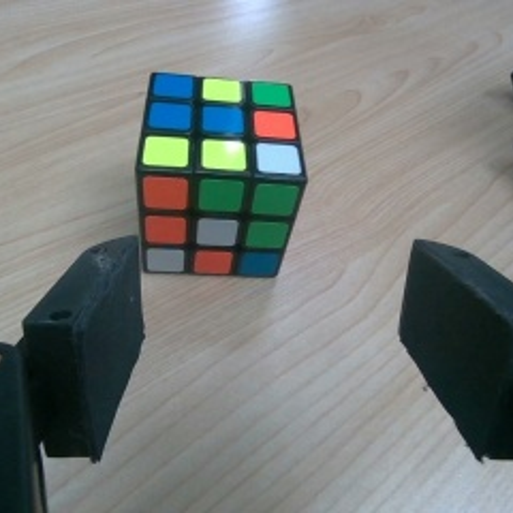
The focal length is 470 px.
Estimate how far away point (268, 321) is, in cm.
18.2
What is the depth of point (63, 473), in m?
0.142
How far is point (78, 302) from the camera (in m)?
0.075
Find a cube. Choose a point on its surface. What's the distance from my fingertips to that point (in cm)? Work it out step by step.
Where the fingertips would meet: at (270, 287), depth ≈ 11.4 cm
Cube: at (216, 176), depth ≈ 14.9 cm
Forward = object depth - fingertip depth = 14.9 - 11.4 = 3.5 cm
Right of the fingertips ≈ -1.4 cm
Down from the fingertips ≈ -3.3 cm
Total distance = √(forward² + right² + down²) = √(3.5² + (-1.4)² + (-3.3)²) = 5.0 cm
